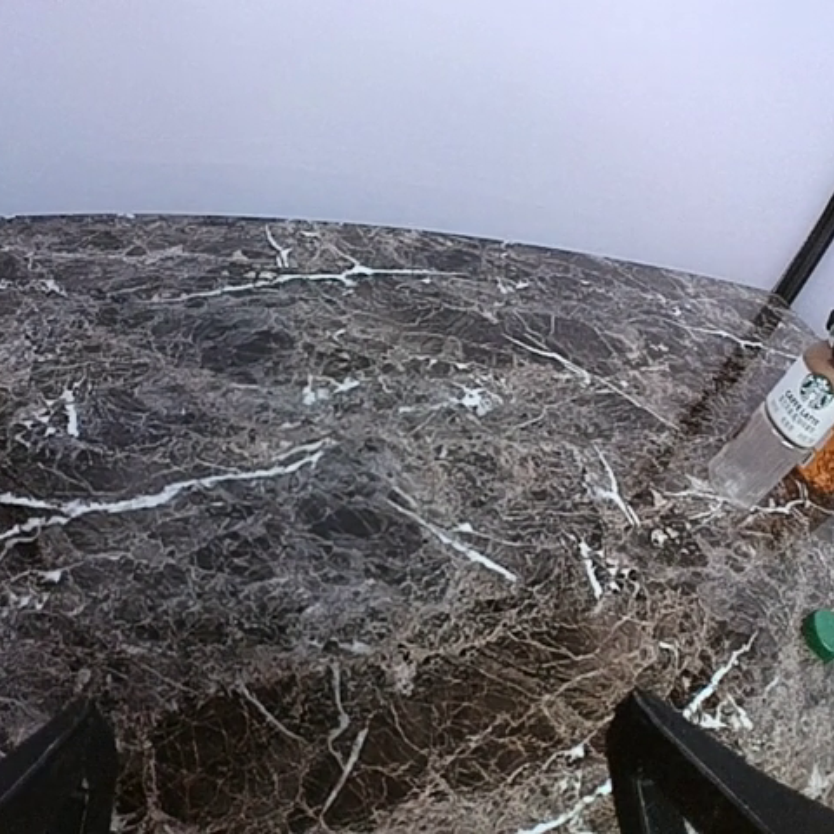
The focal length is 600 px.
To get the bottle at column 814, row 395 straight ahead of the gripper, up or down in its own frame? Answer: Move down.
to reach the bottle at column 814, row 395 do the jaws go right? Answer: yep
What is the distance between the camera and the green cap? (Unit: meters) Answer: Somewhere near 0.308m.
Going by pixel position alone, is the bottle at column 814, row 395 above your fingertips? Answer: Yep.
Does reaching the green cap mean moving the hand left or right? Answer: Right, as far as I can tell.
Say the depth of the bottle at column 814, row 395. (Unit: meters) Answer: Looks like 0.311m.
